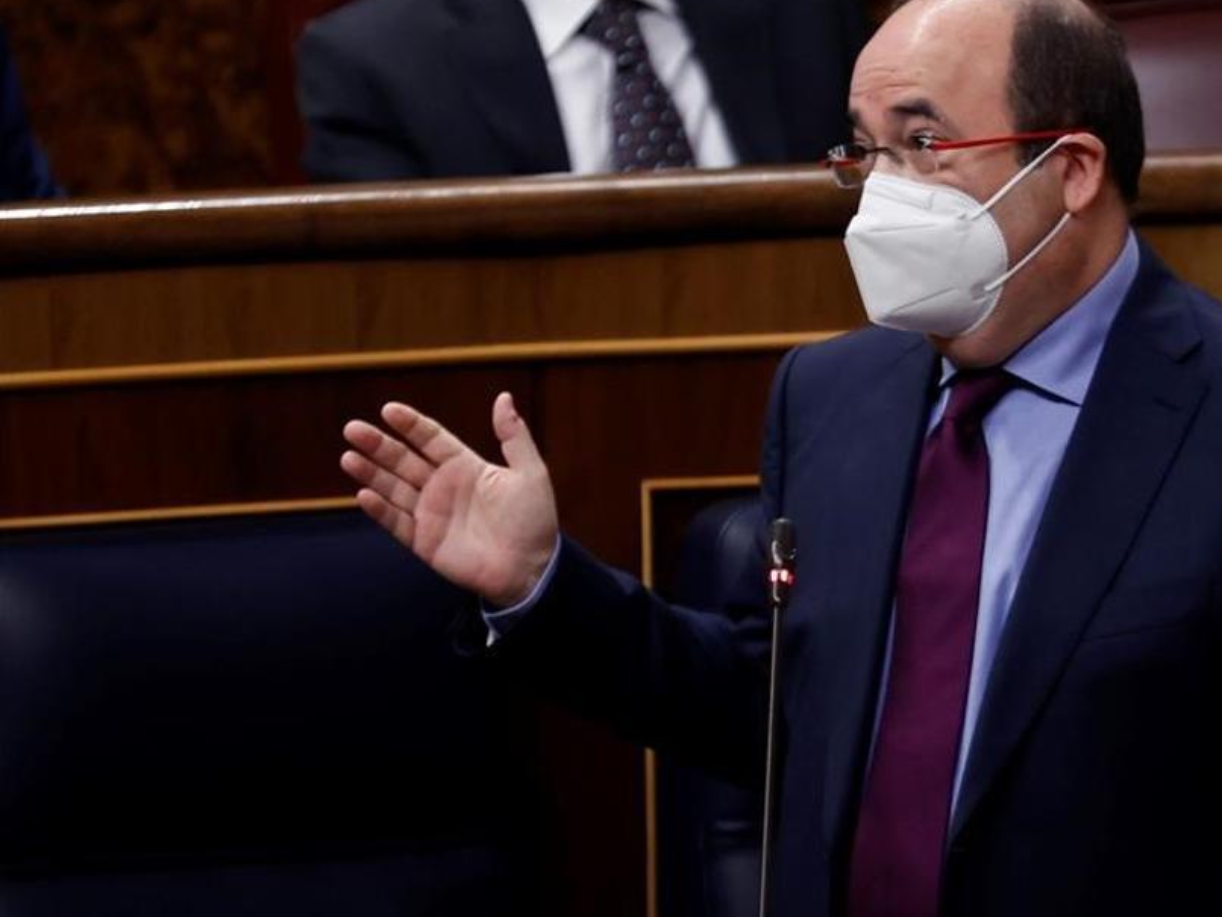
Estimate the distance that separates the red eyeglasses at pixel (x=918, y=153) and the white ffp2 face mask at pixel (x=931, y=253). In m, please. 0.07 metres
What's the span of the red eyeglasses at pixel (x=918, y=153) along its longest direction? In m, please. 0.17 metres
